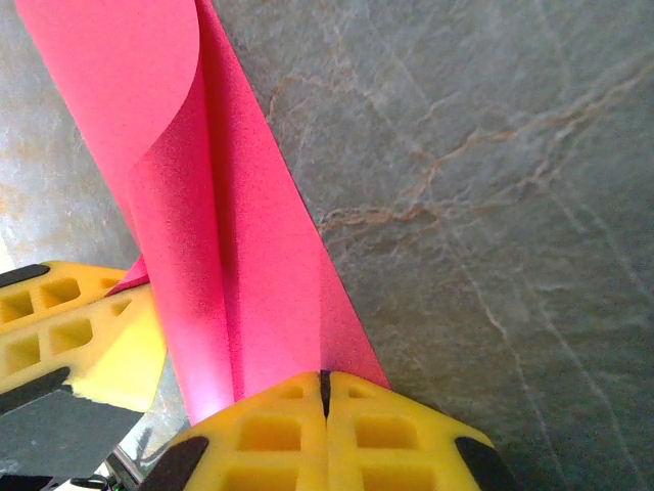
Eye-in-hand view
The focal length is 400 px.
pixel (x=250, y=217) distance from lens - 92 millimetres
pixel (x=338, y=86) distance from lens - 64 millimetres
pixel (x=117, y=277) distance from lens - 131 millimetres
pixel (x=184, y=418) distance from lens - 197 millimetres
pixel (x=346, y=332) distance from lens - 83 millimetres
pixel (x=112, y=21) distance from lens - 107 millimetres
